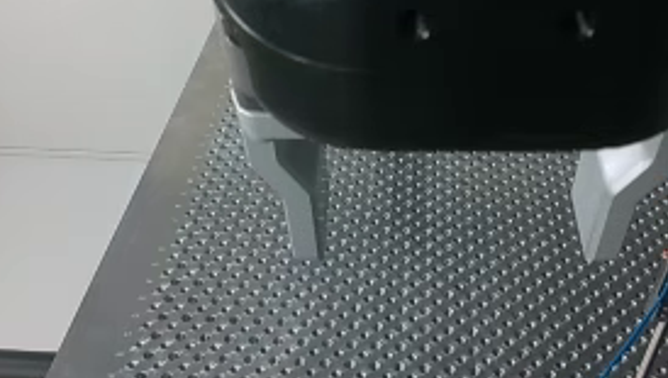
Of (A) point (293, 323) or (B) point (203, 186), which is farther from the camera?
(B) point (203, 186)

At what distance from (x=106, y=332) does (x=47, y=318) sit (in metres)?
0.952

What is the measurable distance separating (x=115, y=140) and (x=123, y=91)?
15.1 cm

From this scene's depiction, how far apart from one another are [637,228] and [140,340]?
1.534 feet

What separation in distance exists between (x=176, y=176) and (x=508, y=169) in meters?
0.346

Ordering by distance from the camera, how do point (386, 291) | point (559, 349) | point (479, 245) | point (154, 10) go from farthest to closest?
point (154, 10)
point (479, 245)
point (386, 291)
point (559, 349)

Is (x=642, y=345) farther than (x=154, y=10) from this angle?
No

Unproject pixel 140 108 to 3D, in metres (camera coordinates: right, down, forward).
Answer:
(-0.443, -0.184, 1.759)

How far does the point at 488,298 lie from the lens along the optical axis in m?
0.637

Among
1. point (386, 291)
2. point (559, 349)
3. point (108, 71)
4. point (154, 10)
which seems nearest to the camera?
point (559, 349)

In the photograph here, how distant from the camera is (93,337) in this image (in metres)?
0.620

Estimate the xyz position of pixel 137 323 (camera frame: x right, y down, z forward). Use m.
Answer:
(-0.162, 0.111, 0.629)

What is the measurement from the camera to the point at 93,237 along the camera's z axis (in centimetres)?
166.6

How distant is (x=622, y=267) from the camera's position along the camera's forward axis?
661 mm

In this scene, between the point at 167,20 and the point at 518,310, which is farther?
the point at 167,20

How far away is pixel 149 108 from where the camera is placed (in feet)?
5.759

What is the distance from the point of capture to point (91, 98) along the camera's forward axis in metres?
1.762

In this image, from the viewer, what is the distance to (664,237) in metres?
0.689

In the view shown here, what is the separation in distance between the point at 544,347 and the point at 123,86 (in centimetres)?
135.3

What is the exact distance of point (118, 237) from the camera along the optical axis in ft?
2.331

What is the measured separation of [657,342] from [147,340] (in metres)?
0.395

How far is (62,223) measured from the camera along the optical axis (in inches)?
67.29

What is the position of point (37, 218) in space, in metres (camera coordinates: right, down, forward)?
(-0.657, 0.066, 1.723)
